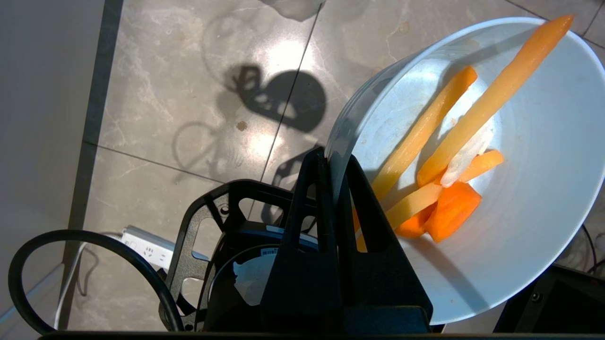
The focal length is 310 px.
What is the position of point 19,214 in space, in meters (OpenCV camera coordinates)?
(-0.425, 0.064, 0.466)

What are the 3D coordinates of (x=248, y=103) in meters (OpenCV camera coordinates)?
(-0.113, -0.153, 0.680)

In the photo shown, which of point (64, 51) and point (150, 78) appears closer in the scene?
point (64, 51)

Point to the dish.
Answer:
(530, 227)

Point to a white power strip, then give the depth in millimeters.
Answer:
[149, 246], 737 millimeters

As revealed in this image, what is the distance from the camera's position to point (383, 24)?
0.657 meters

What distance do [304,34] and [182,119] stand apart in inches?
12.58

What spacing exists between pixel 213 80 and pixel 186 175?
8.99 inches

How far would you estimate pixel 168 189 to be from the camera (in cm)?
72.7

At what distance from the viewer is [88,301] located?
2.621 ft

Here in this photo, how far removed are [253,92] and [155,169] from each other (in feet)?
0.940

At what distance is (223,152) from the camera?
27.96 inches

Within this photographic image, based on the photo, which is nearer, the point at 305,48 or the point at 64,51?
the point at 64,51

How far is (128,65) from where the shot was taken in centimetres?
62.8

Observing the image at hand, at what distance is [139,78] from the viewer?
25.17 inches

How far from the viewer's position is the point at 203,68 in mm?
647

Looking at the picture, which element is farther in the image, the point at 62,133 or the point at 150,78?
the point at 150,78

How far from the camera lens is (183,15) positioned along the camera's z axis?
610mm

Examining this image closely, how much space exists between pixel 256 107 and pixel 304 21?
8.11 inches
